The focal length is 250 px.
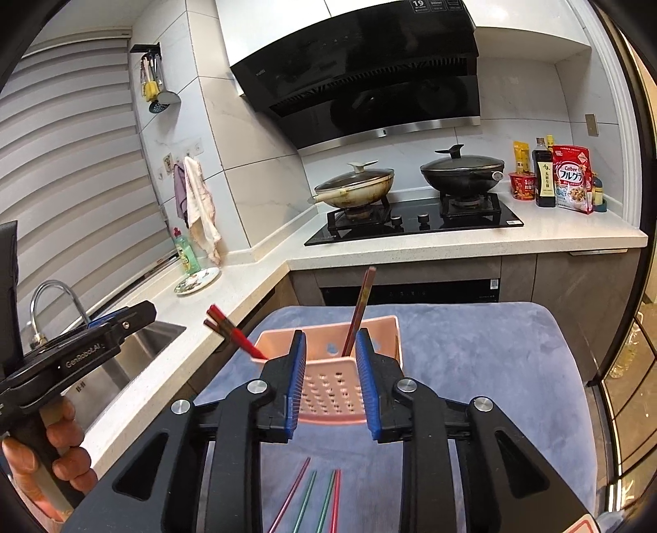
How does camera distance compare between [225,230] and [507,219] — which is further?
[225,230]

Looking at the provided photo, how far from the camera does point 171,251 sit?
103.8 centimetres

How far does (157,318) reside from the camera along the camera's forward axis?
707 mm

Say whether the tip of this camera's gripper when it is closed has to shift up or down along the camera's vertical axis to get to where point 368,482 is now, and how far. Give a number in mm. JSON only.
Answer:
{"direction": "down", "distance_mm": 227}

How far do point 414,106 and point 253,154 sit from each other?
69.8 cm

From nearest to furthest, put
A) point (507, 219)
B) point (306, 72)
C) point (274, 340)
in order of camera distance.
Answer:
point (274, 340)
point (507, 219)
point (306, 72)

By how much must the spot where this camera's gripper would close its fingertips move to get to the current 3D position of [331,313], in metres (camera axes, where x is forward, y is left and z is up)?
(0.480, -0.001, -0.053)

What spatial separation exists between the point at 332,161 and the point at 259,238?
589 millimetres

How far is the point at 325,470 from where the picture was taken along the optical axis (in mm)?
270

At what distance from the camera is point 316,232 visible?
1.03 metres

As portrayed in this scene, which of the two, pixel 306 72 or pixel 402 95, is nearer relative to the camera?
pixel 306 72

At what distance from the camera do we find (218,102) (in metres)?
0.72

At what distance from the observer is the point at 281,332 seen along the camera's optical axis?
0.35 metres

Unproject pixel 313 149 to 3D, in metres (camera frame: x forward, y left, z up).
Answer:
(1.158, 0.083, 0.627)

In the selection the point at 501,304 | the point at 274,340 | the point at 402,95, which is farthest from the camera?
the point at 402,95

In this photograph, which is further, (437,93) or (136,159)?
(136,159)

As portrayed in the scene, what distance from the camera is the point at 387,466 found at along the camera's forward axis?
0.841 feet

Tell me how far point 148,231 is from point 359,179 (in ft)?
3.08

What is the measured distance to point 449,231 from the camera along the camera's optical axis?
0.71 meters

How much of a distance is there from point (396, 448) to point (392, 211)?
921 millimetres

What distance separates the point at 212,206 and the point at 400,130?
856 millimetres

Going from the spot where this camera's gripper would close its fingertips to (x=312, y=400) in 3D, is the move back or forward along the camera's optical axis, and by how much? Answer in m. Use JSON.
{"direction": "forward", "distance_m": 0.188}

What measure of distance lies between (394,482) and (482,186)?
2.740ft

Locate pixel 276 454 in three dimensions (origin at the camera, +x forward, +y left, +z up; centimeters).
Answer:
(30.4, 8.0, -26.7)

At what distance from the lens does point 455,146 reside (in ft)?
2.39

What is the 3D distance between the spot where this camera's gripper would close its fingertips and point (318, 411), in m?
0.26

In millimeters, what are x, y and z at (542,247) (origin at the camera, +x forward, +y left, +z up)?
(518, -584, 79)
